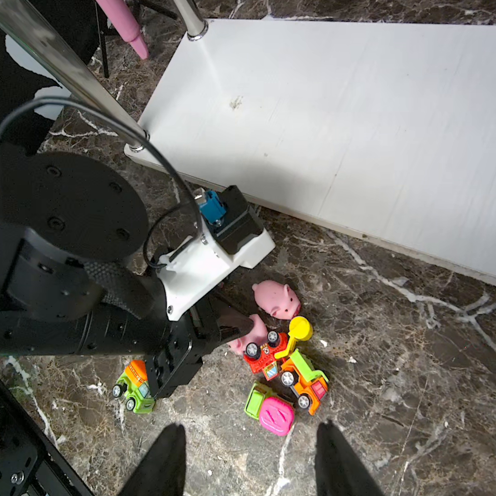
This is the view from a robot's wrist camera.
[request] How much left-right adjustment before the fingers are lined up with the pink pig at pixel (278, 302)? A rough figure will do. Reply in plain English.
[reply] The lateral offset of the pink pig at pixel (278, 302) from the gripper fingertips is 3 centimetres to the right.
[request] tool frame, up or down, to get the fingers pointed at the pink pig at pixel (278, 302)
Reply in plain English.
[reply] In the end effector's frame, the vertical direction toward the pink pig at pixel (278, 302) is down.
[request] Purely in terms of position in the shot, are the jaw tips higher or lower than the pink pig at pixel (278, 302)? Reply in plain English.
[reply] The jaw tips are lower in the shot.
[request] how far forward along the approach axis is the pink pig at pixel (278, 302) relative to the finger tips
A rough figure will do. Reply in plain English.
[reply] Ignoring sideways offset, the pink pig at pixel (278, 302) is ahead of the fingertips along the gripper's pointing direction by 19 centimetres.
